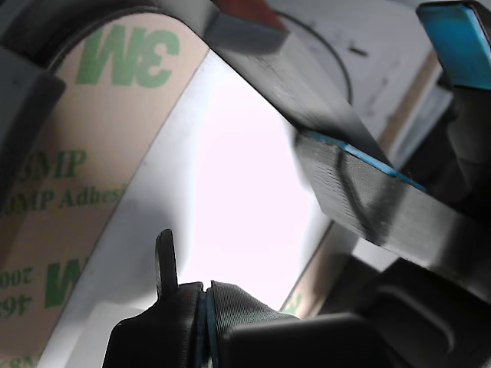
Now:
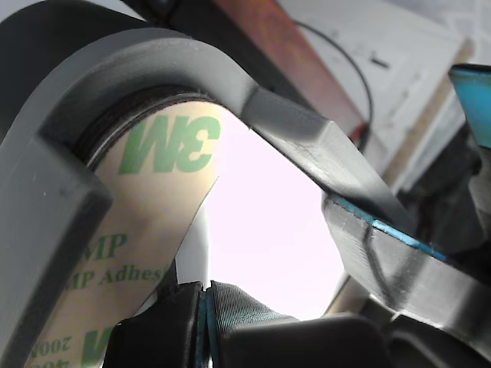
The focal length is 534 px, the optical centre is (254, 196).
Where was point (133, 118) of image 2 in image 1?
[89, 27]
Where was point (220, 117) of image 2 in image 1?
[179, 32]
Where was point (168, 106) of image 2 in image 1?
[124, 16]
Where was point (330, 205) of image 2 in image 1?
[301, 139]
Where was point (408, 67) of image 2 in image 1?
[387, 54]
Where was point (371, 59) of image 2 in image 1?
[350, 48]
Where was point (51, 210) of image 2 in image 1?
[3, 102]
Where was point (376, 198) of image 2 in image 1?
[348, 128]
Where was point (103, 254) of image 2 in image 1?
[62, 173]
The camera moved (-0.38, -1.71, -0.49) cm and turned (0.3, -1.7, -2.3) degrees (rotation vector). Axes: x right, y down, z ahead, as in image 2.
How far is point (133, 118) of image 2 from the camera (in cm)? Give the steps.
In image 1: (89, 27)
Lens distortion: too large to triangulate
Estimated depth ≈ 9.2 cm
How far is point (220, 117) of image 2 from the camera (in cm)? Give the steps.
In image 1: (179, 32)
Lens distortion: too large to triangulate
Estimated depth ≈ 10.7 cm
